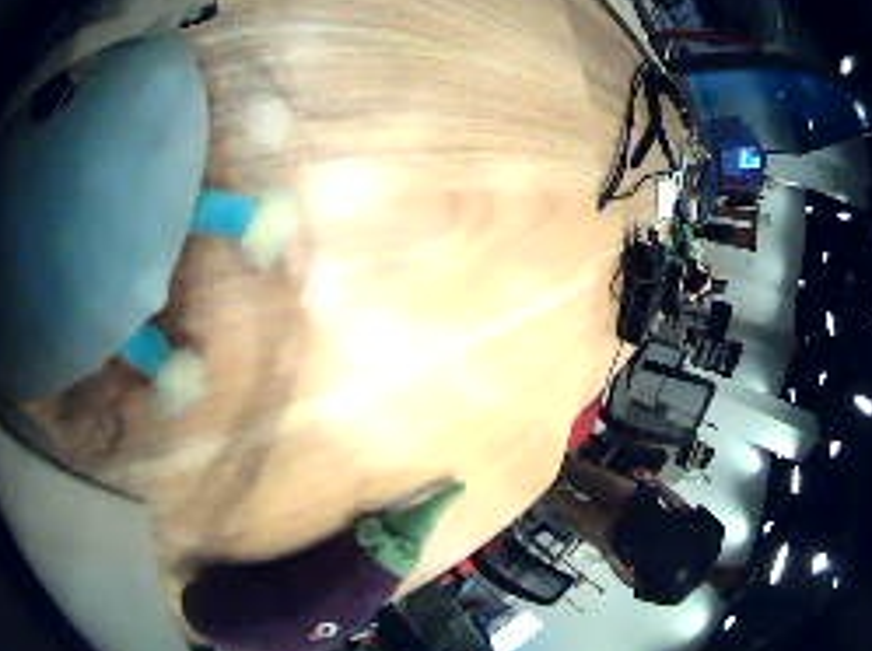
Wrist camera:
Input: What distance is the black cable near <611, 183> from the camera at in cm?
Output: 28.4 cm
